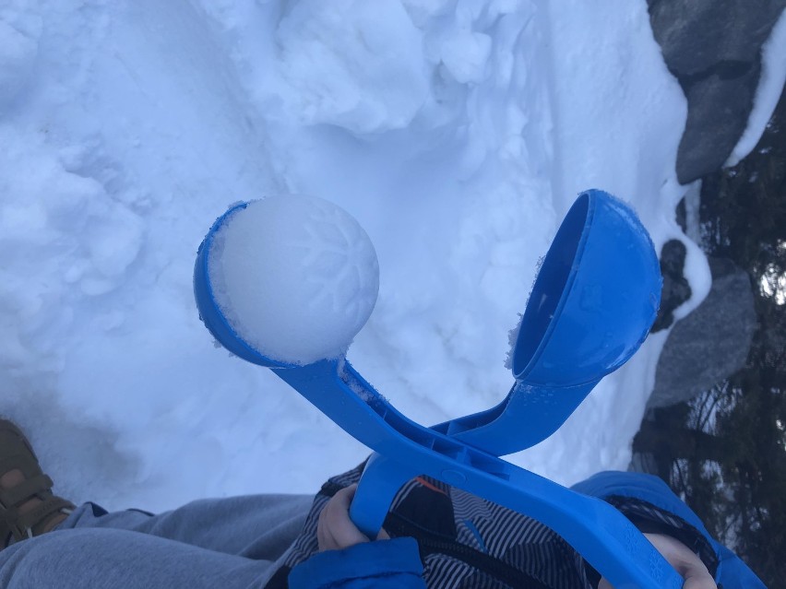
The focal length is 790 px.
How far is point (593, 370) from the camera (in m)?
0.323
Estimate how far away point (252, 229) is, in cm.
31.5
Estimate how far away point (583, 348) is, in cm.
31.5
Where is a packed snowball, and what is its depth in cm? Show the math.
Position in the image: (294, 277)
Edges: (230, 217), (353, 335)
Span in the image = √((353 − 230)² + (335 − 217)²) = 170 px
Real span ≈ 6.8 cm
Distance = focal length × real span ÷ span in the image = 790 × 6.8 ÷ 170 = 31.6 cm
